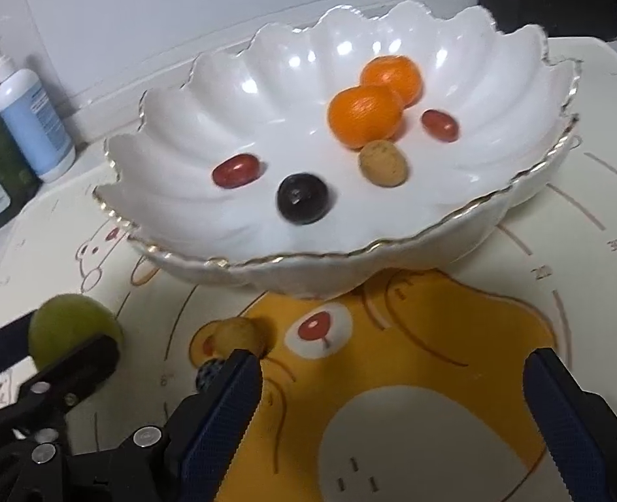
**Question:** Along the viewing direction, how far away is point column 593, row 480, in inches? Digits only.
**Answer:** 2.3

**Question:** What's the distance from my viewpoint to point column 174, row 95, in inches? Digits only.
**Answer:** 11.3

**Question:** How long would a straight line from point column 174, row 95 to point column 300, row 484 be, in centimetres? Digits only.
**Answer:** 27.5

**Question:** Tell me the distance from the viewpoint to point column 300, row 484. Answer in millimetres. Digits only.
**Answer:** 141

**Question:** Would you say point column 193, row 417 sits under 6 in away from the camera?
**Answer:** yes

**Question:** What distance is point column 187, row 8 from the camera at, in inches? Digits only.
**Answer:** 14.7

